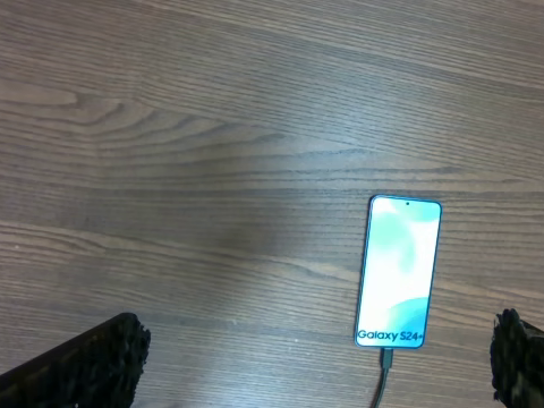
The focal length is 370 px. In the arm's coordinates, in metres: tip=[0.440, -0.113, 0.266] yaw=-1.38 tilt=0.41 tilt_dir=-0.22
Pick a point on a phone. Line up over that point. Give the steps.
Phone: pixel (405, 219)
Spot straight below the gripper: (276, 216)
Gap right in the picture ≈ 0.129 m
Gap up in the picture ≈ -0.003 m
Picture right, in the arm's axes = (cos(yaw), sin(yaw)) = (cos(-1.38), sin(-1.38)) = (0.190, -0.982)
Picture up, in the arm's axes = (-sin(yaw), cos(yaw)) = (0.982, 0.190)
Move = gap right × picture right + gap up × picture up = 0.129 × (0.190, -0.982) + (-0.003) × (0.982, 0.190) = (0.022, -0.127) m
Target = tip + move = (0.440, -0.113) + (0.022, -0.127) = (0.462, -0.240) m
Length of the move = √(0.022² + (-0.127)²) = 0.129 m
Lined up already (within 0.02 m)? 0.129 ≥ 0.02, so no
